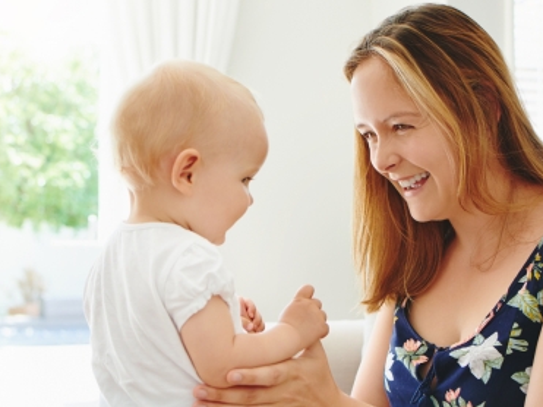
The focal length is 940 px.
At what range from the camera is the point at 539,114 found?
4219 mm

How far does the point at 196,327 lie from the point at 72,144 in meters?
8.35

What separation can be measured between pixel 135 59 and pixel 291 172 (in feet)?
2.60

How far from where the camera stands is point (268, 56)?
3851 mm

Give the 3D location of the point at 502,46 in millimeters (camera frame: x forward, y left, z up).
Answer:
(3473, -848, 577)

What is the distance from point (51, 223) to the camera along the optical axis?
367 inches

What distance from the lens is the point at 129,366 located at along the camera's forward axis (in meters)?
1.23

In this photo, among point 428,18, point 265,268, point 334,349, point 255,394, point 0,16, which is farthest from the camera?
point 0,16

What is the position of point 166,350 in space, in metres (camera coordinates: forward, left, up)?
(1.22, 0.14, -0.19)

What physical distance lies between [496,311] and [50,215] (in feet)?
27.4

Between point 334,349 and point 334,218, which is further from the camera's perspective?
point 334,218

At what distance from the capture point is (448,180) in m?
1.43

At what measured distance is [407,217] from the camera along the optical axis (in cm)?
163

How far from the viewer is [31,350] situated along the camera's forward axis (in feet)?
21.3

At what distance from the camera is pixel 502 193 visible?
1459 mm

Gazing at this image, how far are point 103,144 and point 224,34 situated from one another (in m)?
1.06

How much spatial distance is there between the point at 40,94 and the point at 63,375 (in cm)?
467

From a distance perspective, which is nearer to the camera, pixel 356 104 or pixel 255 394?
pixel 255 394

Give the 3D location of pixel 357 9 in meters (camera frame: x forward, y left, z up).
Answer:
(3.99, -0.36, 0.82)

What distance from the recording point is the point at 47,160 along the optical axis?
9.25 m

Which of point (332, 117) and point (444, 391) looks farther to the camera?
point (332, 117)

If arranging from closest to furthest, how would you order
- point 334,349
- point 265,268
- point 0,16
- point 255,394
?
point 255,394 < point 334,349 < point 265,268 < point 0,16

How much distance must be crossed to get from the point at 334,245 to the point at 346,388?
1655 millimetres
